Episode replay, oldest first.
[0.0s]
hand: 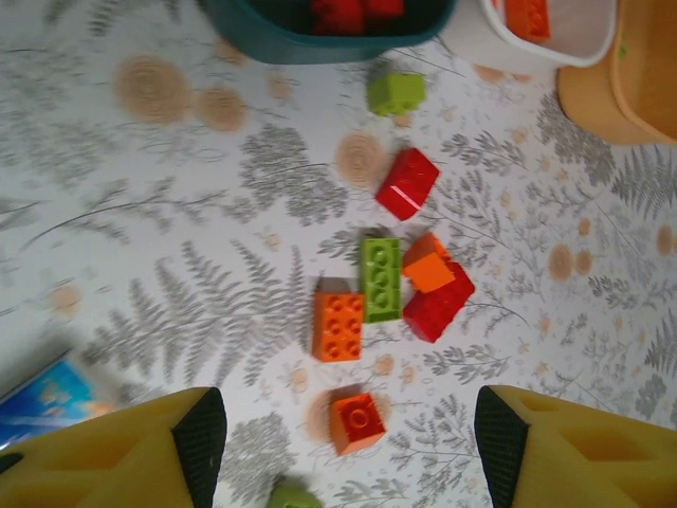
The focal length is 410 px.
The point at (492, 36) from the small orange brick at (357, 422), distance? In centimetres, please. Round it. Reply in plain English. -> The point at (492, 36) and the small orange brick at (357, 422) are 30 cm apart.
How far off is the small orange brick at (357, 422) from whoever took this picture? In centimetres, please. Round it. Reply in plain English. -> From where the picture was taken, the small orange brick at (357, 422) is about 30 cm away.
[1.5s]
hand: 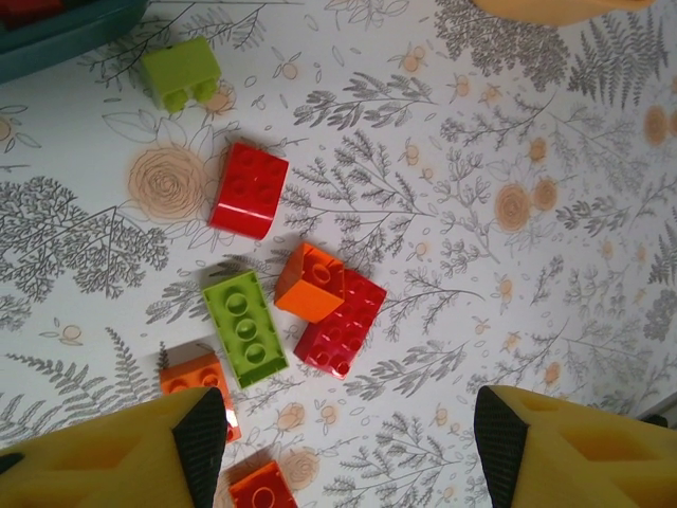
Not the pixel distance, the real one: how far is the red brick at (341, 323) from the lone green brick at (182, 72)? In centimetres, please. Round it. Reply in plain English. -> The distance of the red brick at (341, 323) from the lone green brick at (182, 72) is about 16 cm.
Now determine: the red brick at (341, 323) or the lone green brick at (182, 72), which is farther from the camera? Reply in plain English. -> Comparing how far the red brick at (341, 323) and the lone green brick at (182, 72) are from the camera, the farther is the red brick.
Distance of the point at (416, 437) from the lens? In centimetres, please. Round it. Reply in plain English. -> The estimated depth of the point at (416, 437) from the camera is 31 cm.
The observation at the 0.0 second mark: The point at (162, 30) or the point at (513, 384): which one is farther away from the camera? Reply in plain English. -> Between the point at (162, 30) and the point at (513, 384), the more distant from the lens is the point at (513, 384).
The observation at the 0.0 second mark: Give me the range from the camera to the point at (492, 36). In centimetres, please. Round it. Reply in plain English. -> Looking through the camera, the point at (492, 36) is about 30 cm away.
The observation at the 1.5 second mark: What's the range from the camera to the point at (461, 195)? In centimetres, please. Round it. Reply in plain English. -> In camera coordinates, the point at (461, 195) has a depth of 31 cm.
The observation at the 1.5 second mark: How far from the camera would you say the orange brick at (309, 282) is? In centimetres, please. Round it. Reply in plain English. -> The depth of the orange brick at (309, 282) is 24 cm.
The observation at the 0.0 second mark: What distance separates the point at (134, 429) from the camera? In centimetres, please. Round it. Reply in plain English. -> The camera's distance to the point at (134, 429) comes out to 7 cm.
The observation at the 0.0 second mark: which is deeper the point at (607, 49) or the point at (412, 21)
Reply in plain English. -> Of the point at (607, 49) and the point at (412, 21), the camera is farther from the point at (607, 49).
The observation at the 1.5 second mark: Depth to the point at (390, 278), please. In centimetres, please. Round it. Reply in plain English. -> The camera's distance to the point at (390, 278) comes out to 29 cm.
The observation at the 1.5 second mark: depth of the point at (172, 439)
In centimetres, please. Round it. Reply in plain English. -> From the look of it, the point at (172, 439) is 7 cm from the camera.
